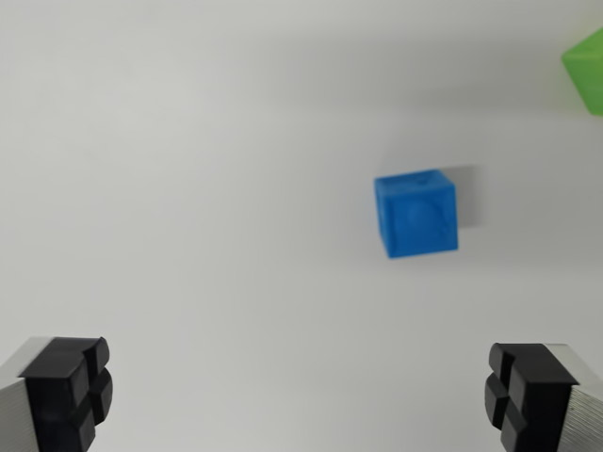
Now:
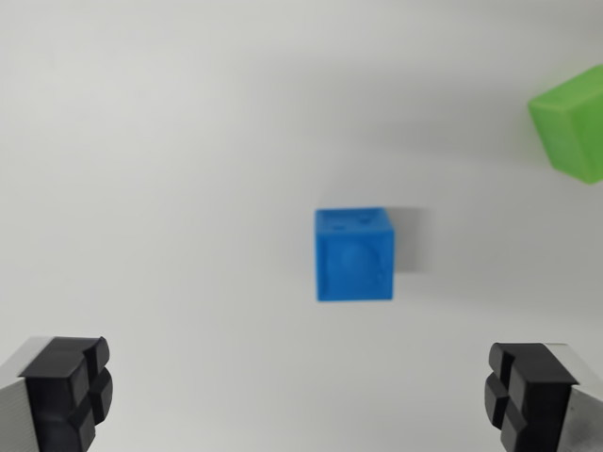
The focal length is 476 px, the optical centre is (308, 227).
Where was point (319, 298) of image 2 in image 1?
[390, 255]
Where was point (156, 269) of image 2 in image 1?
[236, 250]
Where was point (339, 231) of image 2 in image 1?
[403, 192]
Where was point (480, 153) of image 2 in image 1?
[522, 108]
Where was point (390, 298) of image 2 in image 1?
[456, 248]
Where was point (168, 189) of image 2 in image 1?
[241, 176]
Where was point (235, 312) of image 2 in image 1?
[309, 281]
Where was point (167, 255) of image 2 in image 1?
[244, 236]
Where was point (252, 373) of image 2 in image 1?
[330, 336]
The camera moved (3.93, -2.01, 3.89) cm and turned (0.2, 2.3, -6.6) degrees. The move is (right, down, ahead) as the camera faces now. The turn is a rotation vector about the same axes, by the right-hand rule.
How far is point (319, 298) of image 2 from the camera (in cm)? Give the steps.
Same point in image 1: (390, 255)
Lens distortion: small
Corrected for the turn = (390, 255) rotated by (-0.2, -2.3, 6.6) degrees = (367, 265)
Shift in x = 367 - 319 = 48 px
Pixels from centre = 367 - 308 = 59 px
Depth = (focal length · move right - pixels from centre · move ahead) / shift = (476 · 3.93 - 59 · 3.89) / 48 = (1870.68 - 229.51) / 48 = 1641.17 / 48 = 34.2 cm
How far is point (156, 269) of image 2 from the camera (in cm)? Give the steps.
Same point in image 1: (236, 250)
Lens distortion: small
Corrected for the turn = (236, 250) rotated by (-0.2, -2.3, 6.6) degrees = (214, 242)
Shift in x = 214 - 156 = 58 px
Pixels from centre = 214 - 308 = -94 px
Depth = (focal length · move right - pixels from centre · move ahead) / shift = (476 · 3.93 - (-94) · 3.89) / 58 = (1870.68 - (-365.66)) / 58 = 2236.34 / 58 = 38.6 cm
